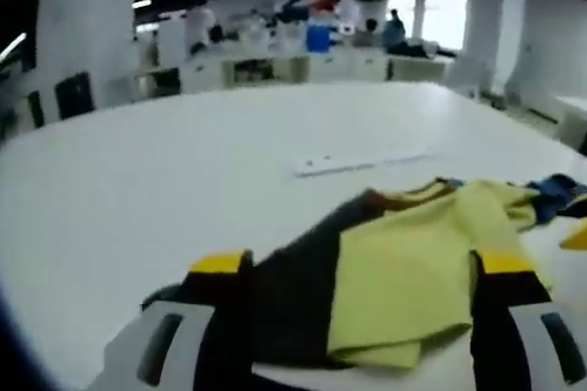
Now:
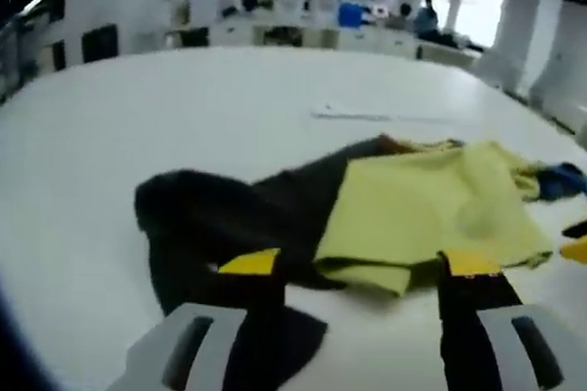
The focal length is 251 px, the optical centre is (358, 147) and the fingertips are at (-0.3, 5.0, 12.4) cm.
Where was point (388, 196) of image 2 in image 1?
[386, 269]
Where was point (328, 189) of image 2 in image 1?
[325, 272]
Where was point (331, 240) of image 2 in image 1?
[338, 329]
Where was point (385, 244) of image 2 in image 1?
[392, 322]
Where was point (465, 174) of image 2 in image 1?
[460, 222]
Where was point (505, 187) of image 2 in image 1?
[500, 225]
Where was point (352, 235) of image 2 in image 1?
[359, 319]
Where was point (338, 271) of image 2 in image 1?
[351, 356]
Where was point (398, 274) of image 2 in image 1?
[409, 349]
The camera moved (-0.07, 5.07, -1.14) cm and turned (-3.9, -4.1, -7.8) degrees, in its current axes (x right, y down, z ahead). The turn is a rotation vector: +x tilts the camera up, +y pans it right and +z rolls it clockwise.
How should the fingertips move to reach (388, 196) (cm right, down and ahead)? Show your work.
Match in image 1: (386, 269)
Lens distortion: too large to triangulate
Depth by eye ≈ 21.3 cm
Right of the camera = (x - centre x) · depth / focal length = (388 - 358) · 21.3 / 251 = 2.5 cm
Down from the camera = (y - centre y) · depth / focal length = (196 - 147) · 21.3 / 251 = 4.2 cm
Offset = (right, down, depth) - fingertips = (2.5, 4.2, 21.3) - (-0.3, 5.0, 12.4) = (2.8, -0.8, 8.9) cm
If I closed now, would that point be between the fingertips? no
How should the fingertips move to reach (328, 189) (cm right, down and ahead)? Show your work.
Match in image 1: (325, 272)
Lens distortion: too large to triangulate
Depth by eye ≈ 22.7 cm
Right of the camera = (x - centre x) · depth / focal length = (328 - 358) · 22.7 / 251 = -2.7 cm
Down from the camera = (y - centre y) · depth / focal length = (189 - 147) · 22.7 / 251 = 3.8 cm
Offset = (right, down, depth) - fingertips = (-2.7, 3.8, 22.7) - (-0.3, 5.0, 12.4) = (-2.4, -1.2, 10.3) cm
If I closed now, would that point be between the fingertips? no
